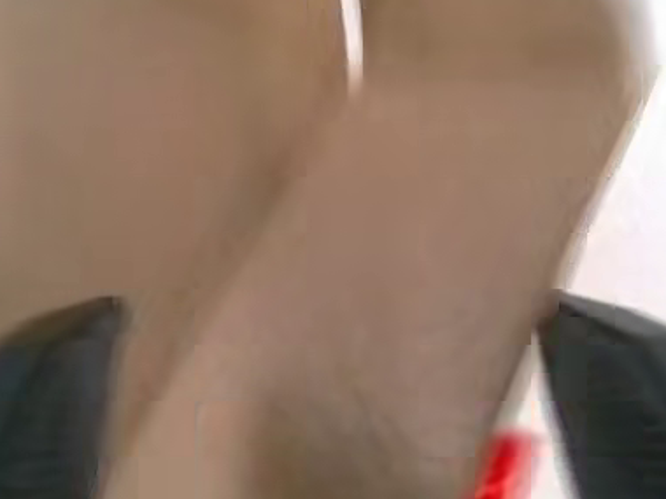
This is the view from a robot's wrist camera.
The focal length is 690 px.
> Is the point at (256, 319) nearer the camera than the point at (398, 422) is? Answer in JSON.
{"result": false}
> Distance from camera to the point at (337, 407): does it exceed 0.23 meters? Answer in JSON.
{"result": false}
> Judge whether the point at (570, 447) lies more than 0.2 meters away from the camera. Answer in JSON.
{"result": false}
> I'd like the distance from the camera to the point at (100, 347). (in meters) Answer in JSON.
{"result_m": 0.090}
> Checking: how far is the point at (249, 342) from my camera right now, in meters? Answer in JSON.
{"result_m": 0.135}
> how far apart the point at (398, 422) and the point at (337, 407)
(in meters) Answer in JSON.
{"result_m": 0.011}
